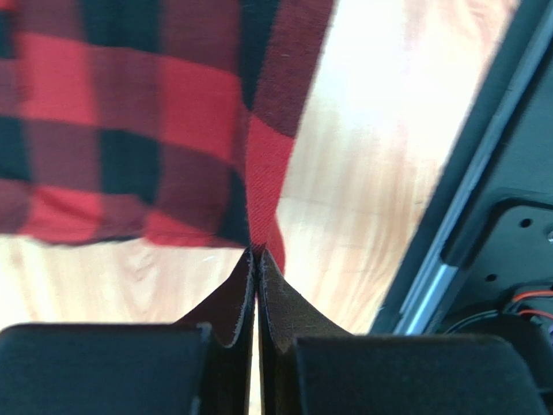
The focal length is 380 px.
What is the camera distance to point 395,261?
23.8cm

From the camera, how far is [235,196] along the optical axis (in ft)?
0.698

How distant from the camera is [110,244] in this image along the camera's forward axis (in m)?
0.234

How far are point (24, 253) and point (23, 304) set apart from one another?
0.052 m

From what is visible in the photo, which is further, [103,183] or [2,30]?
[103,183]

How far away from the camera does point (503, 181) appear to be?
0.204m

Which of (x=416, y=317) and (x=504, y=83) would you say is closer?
(x=504, y=83)

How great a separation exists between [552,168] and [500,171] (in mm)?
26

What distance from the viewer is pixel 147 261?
242 mm

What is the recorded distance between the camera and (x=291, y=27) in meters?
0.167

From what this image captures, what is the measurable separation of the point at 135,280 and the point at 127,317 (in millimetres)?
40

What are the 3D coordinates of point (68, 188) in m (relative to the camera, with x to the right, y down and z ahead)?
(-0.121, -0.011, 0.212)

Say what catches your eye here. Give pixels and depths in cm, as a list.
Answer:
- checked cloth (102,112): 18.9 cm

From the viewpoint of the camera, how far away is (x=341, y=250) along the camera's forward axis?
9.23 inches

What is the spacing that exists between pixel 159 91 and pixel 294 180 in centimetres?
8.5

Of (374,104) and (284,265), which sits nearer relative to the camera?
(374,104)

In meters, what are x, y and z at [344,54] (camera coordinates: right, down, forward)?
(0.031, -0.071, 0.174)

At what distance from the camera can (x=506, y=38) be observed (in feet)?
0.559
